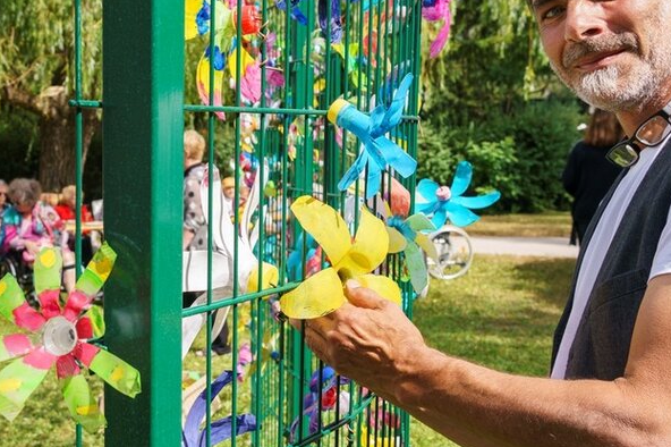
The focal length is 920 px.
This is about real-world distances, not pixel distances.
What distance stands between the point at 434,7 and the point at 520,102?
19.7 meters

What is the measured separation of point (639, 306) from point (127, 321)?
1.83 ft

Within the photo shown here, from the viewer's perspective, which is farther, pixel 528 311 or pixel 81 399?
pixel 528 311

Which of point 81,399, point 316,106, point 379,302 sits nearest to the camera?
point 81,399

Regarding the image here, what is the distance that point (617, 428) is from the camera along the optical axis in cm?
97

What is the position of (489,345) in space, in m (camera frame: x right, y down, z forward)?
(1.14, 0.92, 7.10)

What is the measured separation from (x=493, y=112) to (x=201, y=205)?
56.3 feet

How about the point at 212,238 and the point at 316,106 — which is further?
the point at 316,106

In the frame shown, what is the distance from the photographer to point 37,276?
93cm

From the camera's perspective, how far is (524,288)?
981 centimetres

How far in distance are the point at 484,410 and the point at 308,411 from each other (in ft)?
1.82

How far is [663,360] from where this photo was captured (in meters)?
0.96

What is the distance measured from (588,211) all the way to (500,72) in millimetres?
8395

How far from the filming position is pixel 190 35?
1.38 metres

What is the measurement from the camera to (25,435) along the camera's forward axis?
15.6ft

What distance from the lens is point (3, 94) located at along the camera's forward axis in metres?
9.60

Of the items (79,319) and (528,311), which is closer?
(79,319)

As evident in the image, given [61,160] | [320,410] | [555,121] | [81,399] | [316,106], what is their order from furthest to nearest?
1. [555,121]
2. [61,160]
3. [316,106]
4. [320,410]
5. [81,399]

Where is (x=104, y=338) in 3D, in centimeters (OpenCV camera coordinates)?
(-26, 13, 100)

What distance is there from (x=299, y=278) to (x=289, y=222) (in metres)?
0.55

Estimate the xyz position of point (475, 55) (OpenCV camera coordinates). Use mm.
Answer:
(2109, -2581, 14747)

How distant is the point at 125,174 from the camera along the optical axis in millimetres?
965

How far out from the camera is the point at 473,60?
1492cm
